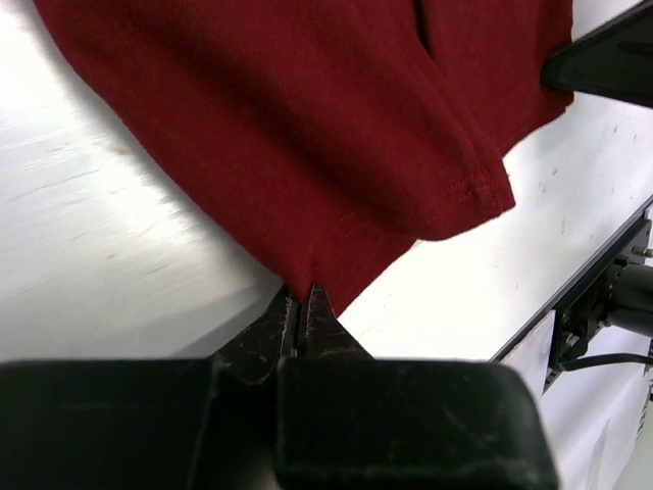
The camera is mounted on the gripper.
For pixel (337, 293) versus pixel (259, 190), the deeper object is pixel (337, 293).
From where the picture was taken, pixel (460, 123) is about 159 mm away.
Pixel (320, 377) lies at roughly 33 mm from the camera.
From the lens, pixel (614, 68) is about 200 mm away.
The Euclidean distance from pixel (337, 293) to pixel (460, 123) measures 84 mm.
